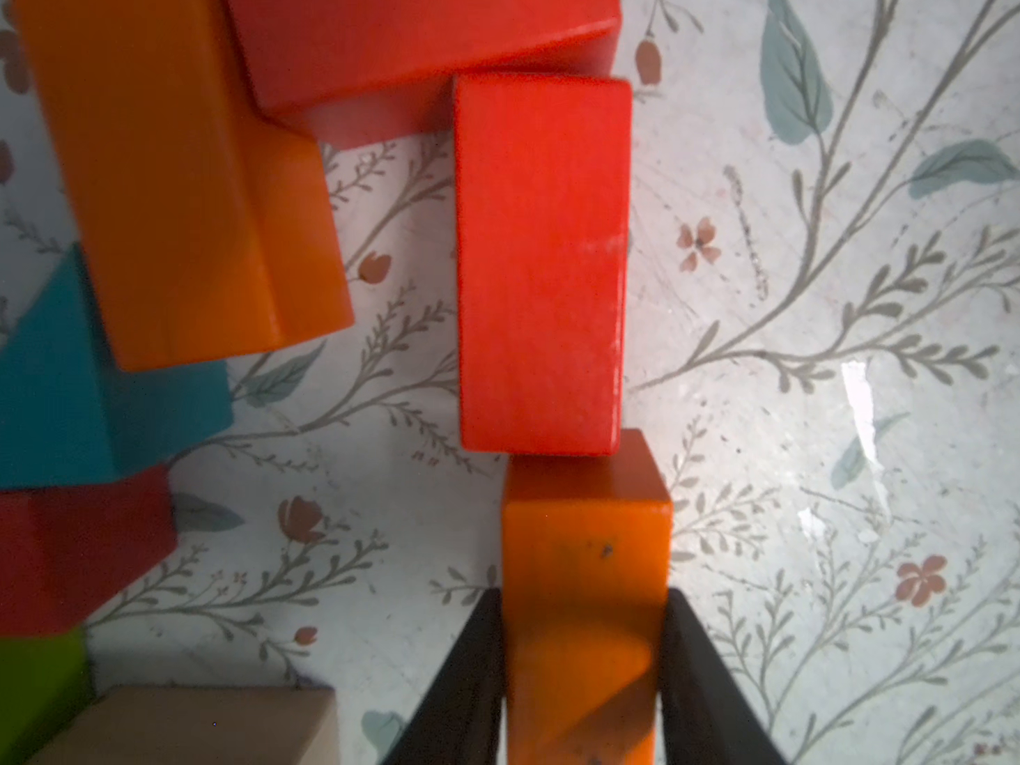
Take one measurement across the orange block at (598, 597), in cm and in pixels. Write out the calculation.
Real size ≈ 2.9 cm
Edges: (502, 597), (667, 597)
Size in the image = 667 − 502 = 165 px
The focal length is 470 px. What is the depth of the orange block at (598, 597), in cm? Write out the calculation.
Distance = focal length × real size / size in the image = 470 × 2.9 / 165 = 8.3 cm
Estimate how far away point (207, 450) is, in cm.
11.2
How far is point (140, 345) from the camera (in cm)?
7.9
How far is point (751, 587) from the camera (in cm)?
12.2
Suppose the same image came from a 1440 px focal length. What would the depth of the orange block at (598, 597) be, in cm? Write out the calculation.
Distance = focal length × real size / size in the image = 1440 × 2.9 / 165 = 25.3 cm
